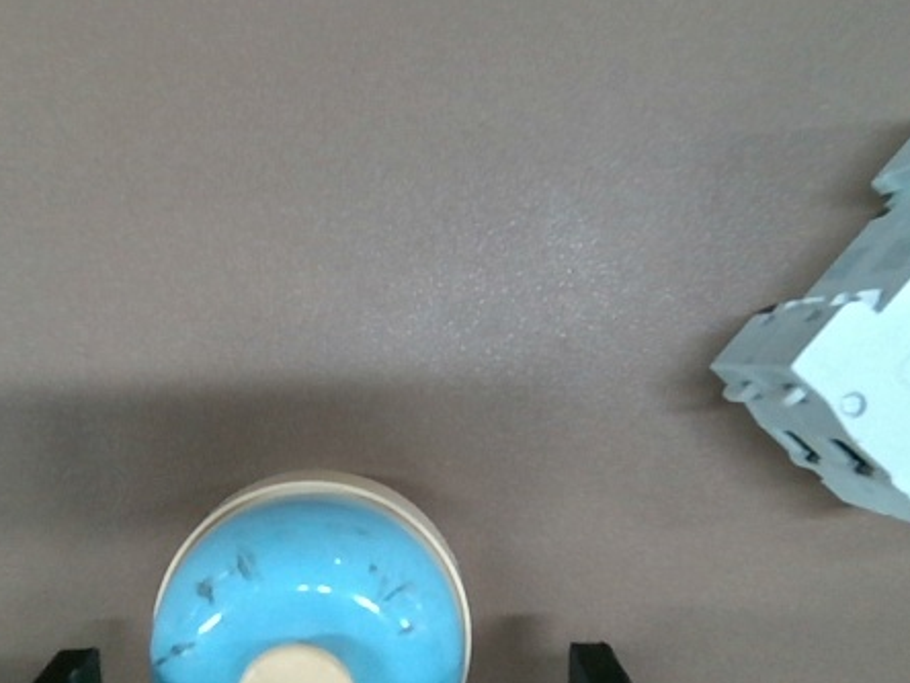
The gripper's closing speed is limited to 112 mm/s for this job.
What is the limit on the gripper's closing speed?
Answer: 112 mm/s
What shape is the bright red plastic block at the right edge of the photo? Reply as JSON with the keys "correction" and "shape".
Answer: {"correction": "The plastic block at the right edge is pale grey and white, not bright red.", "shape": "boxy, with stepped edges and small slots"}
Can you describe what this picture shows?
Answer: A glossy blue round object with a cream rim and cream center sits near the bottom of a plain brownish-grey surface, with a pale grey-and-white plastic block partly in view at the right and two dark gripper tips at the bottom edge.
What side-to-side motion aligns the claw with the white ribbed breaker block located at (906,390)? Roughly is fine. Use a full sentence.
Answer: To be in line with the white ribbed breaker block located at (906,390), the fingertips should slide 10 centimetres right.
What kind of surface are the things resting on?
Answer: A plain brownish-grey surface
